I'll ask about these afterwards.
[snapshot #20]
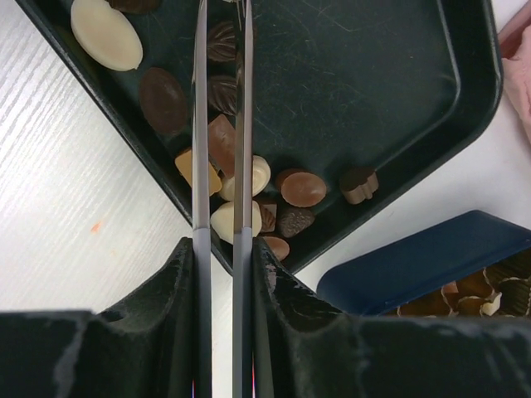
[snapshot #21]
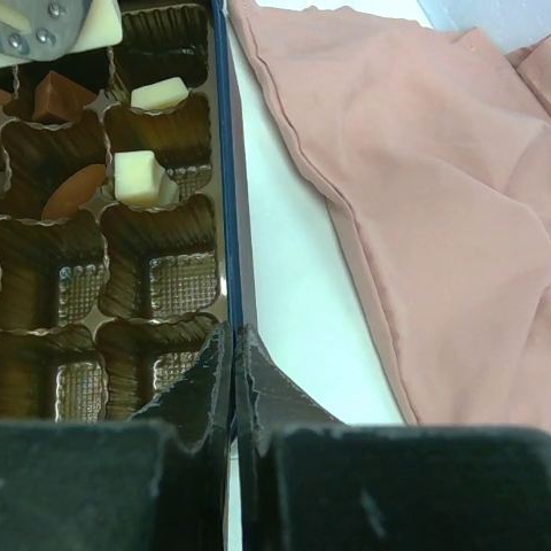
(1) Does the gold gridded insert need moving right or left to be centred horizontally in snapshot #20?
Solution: Left
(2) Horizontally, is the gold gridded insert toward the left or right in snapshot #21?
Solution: Left
